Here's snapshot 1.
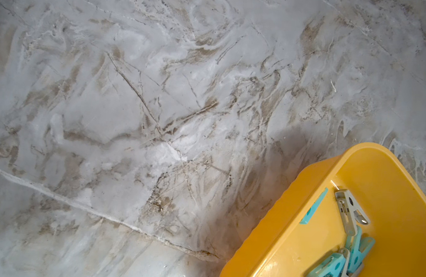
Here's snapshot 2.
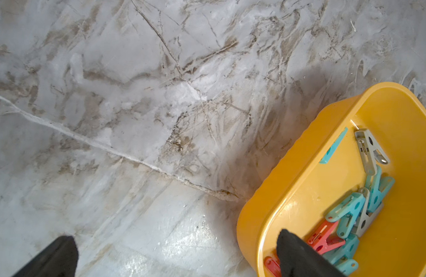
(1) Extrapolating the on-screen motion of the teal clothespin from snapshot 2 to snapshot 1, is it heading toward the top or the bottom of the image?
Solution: the bottom
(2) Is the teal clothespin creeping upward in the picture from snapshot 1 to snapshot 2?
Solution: yes
